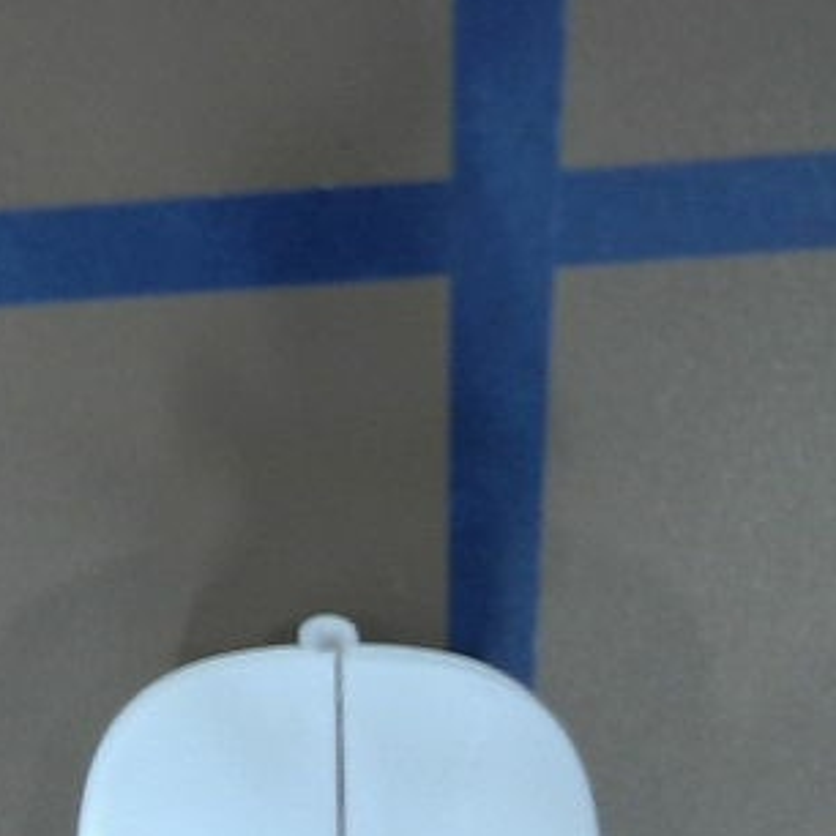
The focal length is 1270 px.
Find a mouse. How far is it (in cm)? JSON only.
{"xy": [334, 804], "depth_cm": 13.9}
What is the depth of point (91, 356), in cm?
13.6
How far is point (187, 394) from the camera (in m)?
0.138
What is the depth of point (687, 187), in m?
0.131
